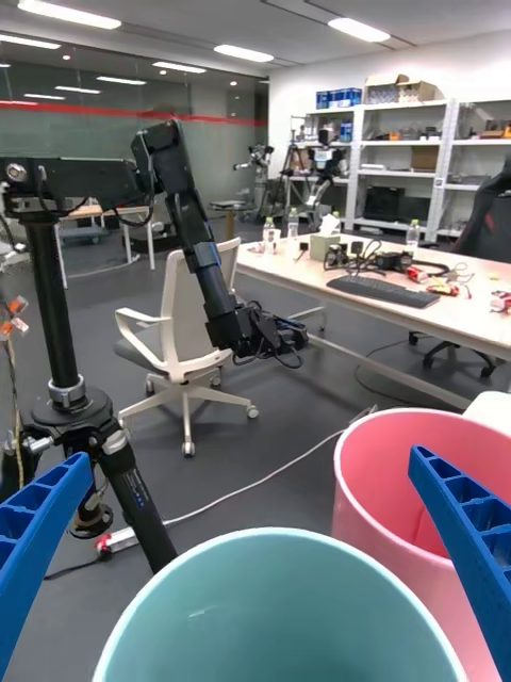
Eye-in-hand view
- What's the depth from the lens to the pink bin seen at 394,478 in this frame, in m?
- About 0.389 metres.
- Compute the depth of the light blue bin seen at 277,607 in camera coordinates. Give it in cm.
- About 26.0 centimetres.
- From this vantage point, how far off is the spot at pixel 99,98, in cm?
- About 630.2 centimetres.
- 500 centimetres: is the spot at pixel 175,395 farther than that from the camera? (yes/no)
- No.
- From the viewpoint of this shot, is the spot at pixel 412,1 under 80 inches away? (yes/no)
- No.
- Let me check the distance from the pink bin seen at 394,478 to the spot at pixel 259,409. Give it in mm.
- About 1912 millimetres.
